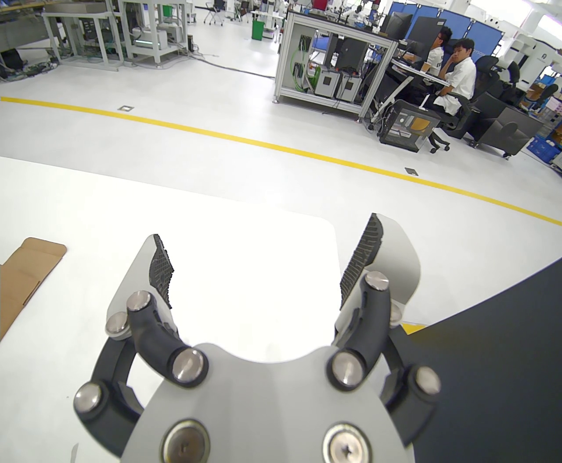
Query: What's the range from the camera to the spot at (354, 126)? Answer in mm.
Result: roughly 2479 mm
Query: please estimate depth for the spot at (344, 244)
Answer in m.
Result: roughly 1.283 m
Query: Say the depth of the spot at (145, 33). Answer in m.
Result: roughly 2.516 m
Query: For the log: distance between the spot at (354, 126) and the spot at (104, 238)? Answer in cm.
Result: roughly 273.5 cm
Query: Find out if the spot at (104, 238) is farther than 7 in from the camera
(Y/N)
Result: Y
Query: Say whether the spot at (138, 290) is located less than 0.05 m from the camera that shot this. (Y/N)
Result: N
